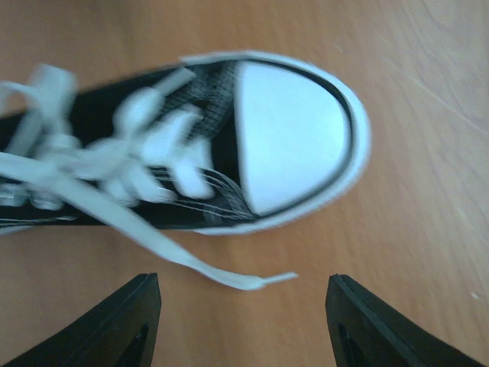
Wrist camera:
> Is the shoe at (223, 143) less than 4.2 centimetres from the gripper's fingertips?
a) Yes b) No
b)
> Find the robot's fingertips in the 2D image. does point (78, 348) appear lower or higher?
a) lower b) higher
a)
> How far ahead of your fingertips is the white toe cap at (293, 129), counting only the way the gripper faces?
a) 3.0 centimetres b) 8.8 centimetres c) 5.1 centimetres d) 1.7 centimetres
c)
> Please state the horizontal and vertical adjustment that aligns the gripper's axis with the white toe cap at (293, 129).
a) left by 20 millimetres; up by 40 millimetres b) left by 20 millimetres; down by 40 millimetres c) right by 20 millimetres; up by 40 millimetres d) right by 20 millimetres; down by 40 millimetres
c)
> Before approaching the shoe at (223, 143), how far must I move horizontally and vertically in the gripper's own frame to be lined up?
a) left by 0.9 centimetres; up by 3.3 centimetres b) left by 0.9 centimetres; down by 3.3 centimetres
a)
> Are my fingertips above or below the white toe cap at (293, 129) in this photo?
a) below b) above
a)
